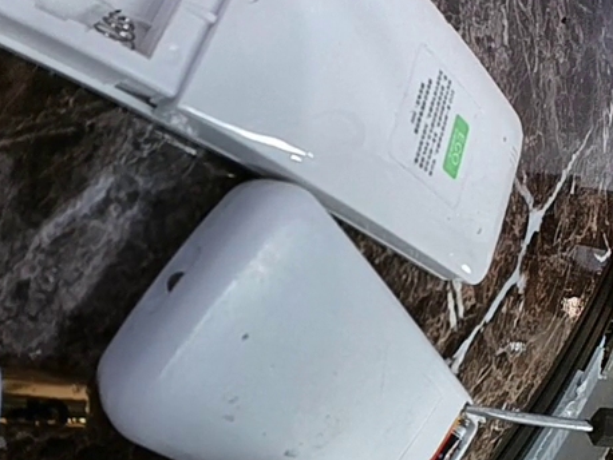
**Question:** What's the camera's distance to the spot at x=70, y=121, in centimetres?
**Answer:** 6.7 cm

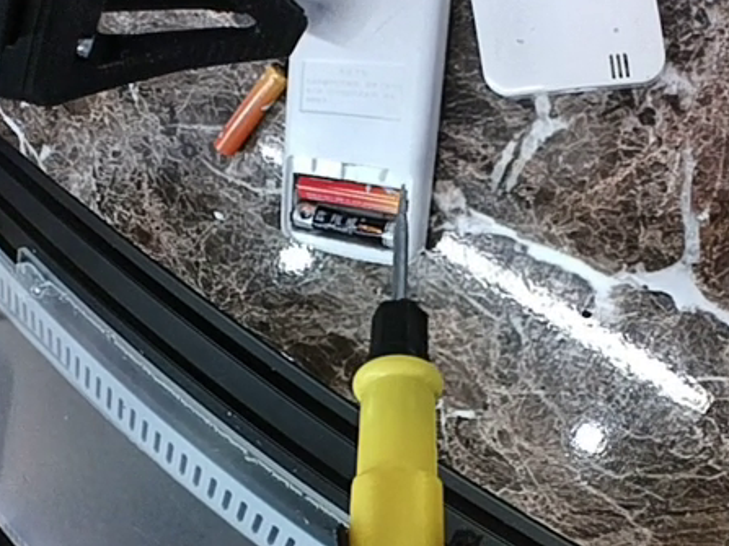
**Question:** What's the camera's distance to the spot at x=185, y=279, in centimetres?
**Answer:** 25.9 cm

